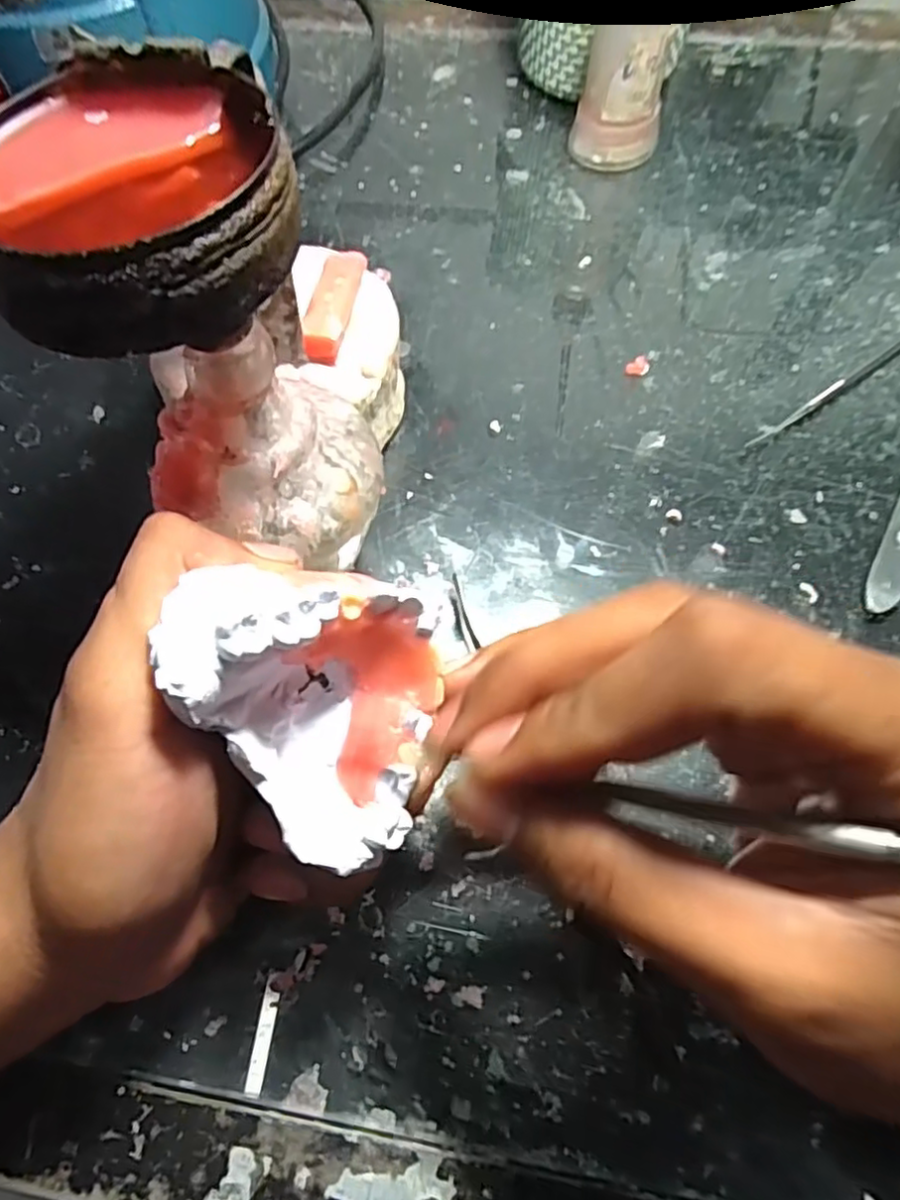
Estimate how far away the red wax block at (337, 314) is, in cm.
25.2
